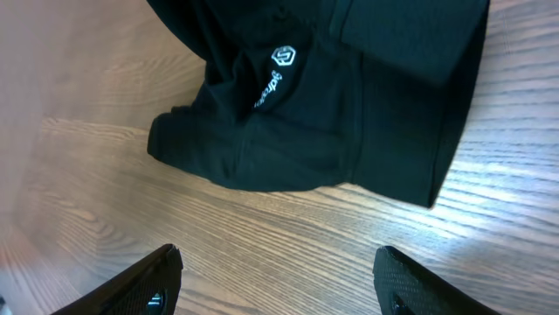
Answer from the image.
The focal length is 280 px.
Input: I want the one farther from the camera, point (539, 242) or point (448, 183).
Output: point (448, 183)
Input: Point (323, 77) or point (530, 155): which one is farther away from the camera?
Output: point (323, 77)
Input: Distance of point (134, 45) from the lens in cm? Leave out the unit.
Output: 54.5
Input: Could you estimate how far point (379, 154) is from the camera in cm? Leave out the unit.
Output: 23.0
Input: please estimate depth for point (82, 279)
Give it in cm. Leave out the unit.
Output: 46.0
